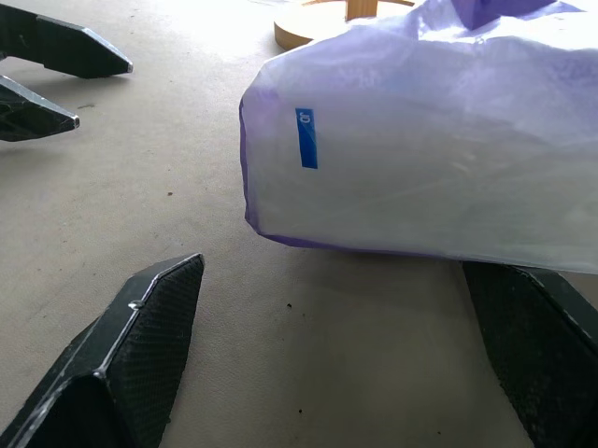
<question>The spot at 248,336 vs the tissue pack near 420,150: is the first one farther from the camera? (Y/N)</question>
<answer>Y</answer>
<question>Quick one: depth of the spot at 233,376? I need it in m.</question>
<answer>0.087 m</answer>
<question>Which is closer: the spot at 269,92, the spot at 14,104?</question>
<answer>the spot at 269,92</answer>
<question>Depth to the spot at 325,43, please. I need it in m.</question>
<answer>0.065 m</answer>
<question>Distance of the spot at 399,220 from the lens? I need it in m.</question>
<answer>0.075 m</answer>
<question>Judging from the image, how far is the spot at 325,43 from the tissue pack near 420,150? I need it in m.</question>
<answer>0.026 m</answer>
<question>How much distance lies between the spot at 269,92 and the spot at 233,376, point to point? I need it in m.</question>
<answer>0.064 m</answer>
